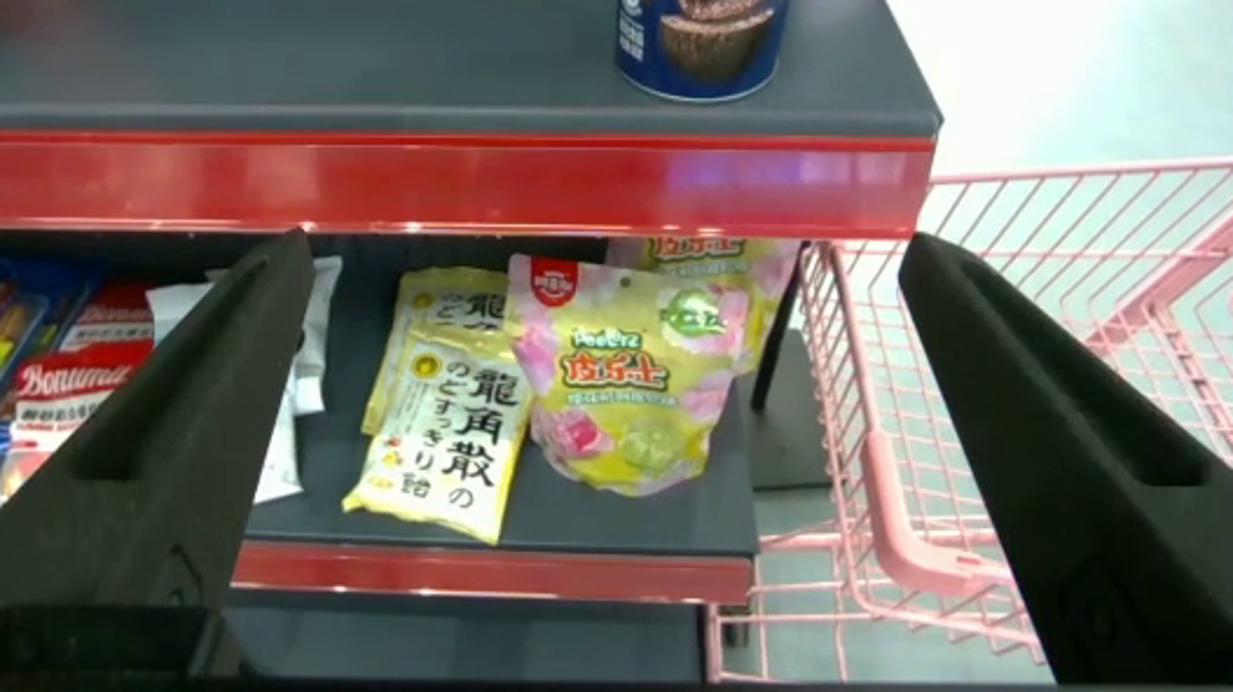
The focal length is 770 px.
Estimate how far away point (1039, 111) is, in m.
1.923
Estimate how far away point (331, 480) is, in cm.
64.7
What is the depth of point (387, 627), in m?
0.931
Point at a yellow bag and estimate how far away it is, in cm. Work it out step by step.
Position in the image: (445, 445)
Edges: (420, 519), (468, 331)
Size in the image = √((468 - 420)² + (519 - 331)²) = 194 px
Physical size ≈ 17.3 cm
Distance = focal length · physical size / size in the image = 770 · 17.3 / 194 = 68.7 cm
